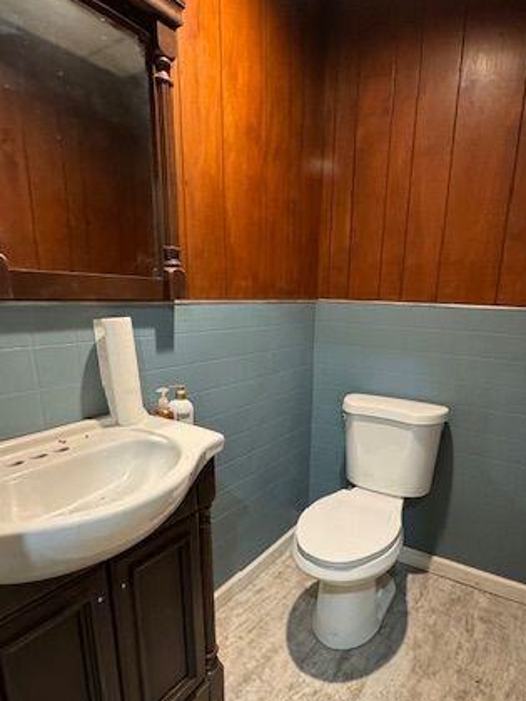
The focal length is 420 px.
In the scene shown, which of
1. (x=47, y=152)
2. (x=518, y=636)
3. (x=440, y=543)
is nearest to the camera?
(x=47, y=152)

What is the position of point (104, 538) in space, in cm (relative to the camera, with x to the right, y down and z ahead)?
(-27, 32, 71)

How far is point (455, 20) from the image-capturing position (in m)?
1.65

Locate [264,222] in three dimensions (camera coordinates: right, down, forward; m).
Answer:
(0.02, -0.48, 1.73)

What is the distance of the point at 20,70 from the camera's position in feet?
3.65

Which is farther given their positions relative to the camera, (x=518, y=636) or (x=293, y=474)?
(x=293, y=474)

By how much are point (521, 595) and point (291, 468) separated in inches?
44.8

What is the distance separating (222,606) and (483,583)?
44.6 inches

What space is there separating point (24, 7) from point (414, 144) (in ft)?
4.28

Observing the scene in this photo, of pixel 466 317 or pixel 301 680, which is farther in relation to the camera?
pixel 466 317

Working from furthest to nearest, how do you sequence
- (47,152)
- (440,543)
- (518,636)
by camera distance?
(440,543) → (518,636) → (47,152)

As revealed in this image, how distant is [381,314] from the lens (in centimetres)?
187

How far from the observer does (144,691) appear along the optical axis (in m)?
0.95

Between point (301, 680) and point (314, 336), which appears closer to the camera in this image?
point (301, 680)

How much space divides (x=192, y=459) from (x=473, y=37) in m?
1.78

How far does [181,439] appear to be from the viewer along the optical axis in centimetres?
107

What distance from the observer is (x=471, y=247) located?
1.65 meters

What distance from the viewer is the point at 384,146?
183 centimetres

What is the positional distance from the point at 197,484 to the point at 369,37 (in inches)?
73.1

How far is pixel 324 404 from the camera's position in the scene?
2.06m

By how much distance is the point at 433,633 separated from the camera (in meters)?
1.44

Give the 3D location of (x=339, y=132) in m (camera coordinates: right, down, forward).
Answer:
(0.35, -0.92, 1.94)

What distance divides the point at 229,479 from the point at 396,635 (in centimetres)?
87
